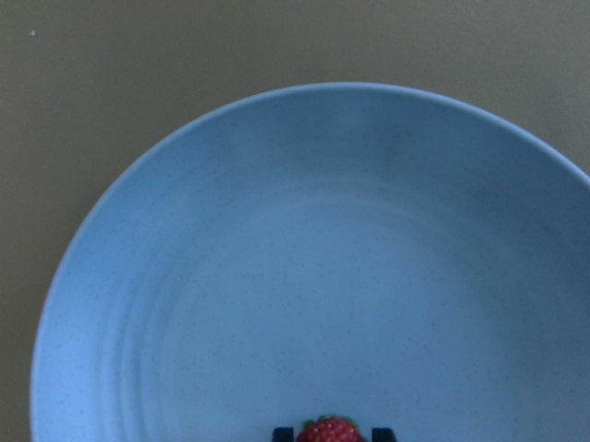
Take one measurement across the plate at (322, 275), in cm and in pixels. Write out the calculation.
Physical span: about 12.9 cm
Edge pixels: (310, 85), (310, 423)
Span in pixels = 423 - 85 = 338 px
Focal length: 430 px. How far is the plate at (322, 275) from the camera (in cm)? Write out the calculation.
Depth = focal length * physical span / span in pixels = 430 * 12.9 / 338 = 16.4 cm
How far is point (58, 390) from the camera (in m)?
0.160
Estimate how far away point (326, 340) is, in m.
0.169
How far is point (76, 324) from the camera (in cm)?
16.4
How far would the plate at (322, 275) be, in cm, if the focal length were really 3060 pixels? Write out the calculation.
Depth = focal length * physical span / span in pixels = 3060 * 12.9 / 338 = 116.8 cm
